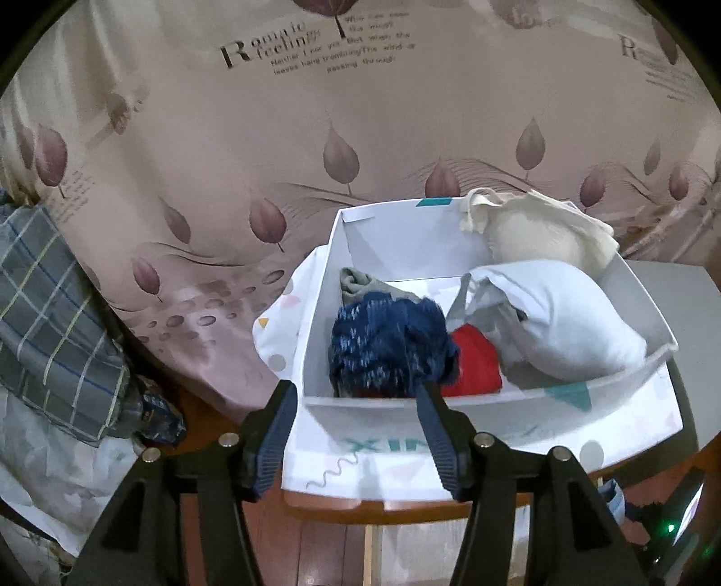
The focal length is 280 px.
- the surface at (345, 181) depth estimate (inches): 15.3
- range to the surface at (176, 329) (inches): 20.0
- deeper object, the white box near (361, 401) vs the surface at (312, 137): surface at (312, 137)
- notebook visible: false
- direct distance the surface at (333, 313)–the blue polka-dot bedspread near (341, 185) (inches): no blue polka-dot bedspread in this image
